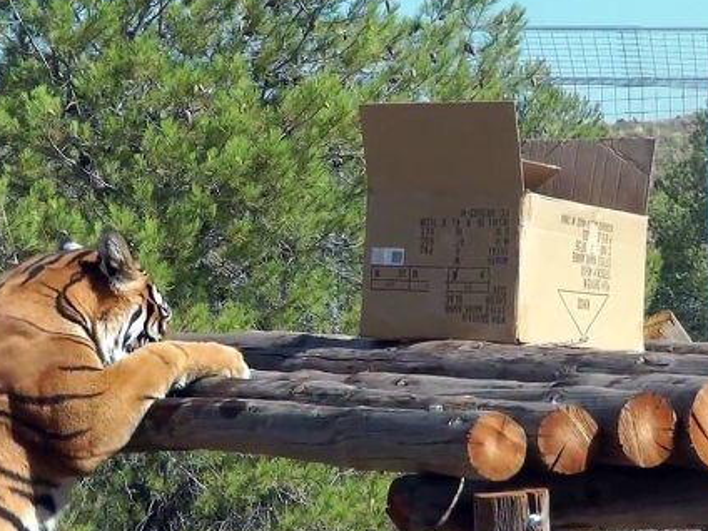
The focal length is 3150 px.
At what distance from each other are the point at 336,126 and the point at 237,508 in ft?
6.25

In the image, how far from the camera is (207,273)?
15480mm

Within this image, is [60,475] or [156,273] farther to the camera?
[156,273]

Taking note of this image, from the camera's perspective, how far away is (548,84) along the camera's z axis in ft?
60.0

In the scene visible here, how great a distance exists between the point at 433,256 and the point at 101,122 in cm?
626

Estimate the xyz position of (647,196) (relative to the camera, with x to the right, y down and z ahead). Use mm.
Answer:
(851, -201, 9178)

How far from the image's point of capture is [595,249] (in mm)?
8947

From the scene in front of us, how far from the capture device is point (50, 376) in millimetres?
9130

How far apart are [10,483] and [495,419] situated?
2689 millimetres

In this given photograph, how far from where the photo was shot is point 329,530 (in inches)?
593

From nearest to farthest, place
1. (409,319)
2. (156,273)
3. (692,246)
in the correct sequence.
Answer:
(409,319)
(156,273)
(692,246)

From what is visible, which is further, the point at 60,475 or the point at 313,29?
the point at 313,29

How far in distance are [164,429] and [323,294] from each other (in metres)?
6.67

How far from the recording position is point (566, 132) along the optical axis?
2024 cm

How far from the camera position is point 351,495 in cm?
1489

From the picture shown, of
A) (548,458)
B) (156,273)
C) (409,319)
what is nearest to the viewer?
(548,458)

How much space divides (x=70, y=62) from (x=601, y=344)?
6.53 metres

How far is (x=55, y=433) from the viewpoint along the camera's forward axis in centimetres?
910

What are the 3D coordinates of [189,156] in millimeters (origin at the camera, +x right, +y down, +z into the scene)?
(-757, -504, 14498)

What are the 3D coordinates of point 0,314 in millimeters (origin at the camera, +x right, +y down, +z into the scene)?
(-1069, 149, 9517)

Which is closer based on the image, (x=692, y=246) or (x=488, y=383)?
(x=488, y=383)

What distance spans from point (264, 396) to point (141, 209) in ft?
21.0

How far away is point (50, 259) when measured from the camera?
10146 mm
